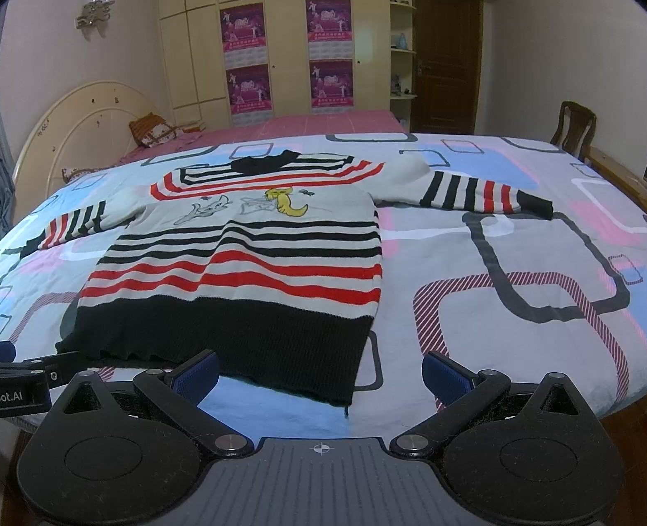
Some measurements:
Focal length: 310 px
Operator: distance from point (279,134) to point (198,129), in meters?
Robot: About 1.042 m
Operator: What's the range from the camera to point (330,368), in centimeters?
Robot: About 29.1 cm
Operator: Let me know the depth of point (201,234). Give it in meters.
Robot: About 0.501 m
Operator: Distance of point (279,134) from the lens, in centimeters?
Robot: About 180.0 cm
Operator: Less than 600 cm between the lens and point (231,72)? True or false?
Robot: True
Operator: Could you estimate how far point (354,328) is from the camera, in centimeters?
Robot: About 32.6 cm
